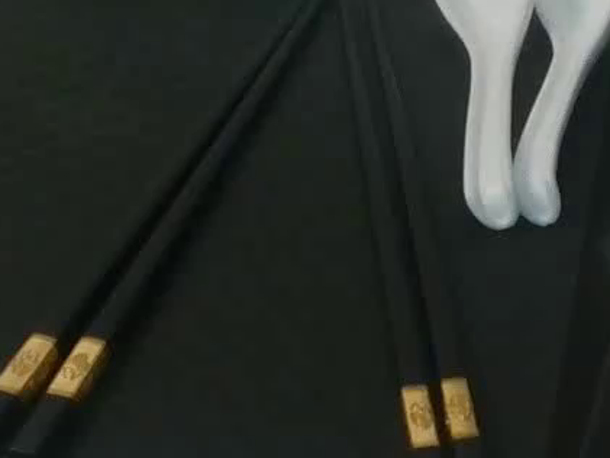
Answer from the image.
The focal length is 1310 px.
**Question:** Is point column 470, row 360 located more distant from the camera compared to point column 484, row 57?
**Answer:** No

**Question:** Depth reading at point column 558, row 325? Give it in inches.
**Answer:** Approx. 13.1 in

**Question:** Distance from point column 558, row 325 to point column 484, row 57? Give it in inches.
**Answer:** Approx. 4.0 in

**Question:** Give the depth of point column 319, row 228 relative to the camera. Give it in inches.
**Answer:** Approx. 14.5 in

**Question:** What's the distance to point column 484, row 397 from the camera position? Give it in inches.
**Answer:** Approx. 12.4 in

**Question:** Looking at this photo, is point column 289, row 199 farther from the camera than point column 528, row 28?
**Answer:** No

**Question:** How long would a straight line from point column 484, row 397 to point column 289, row 199 be? Give it in inches.
**Answer:** Approx. 3.7 in

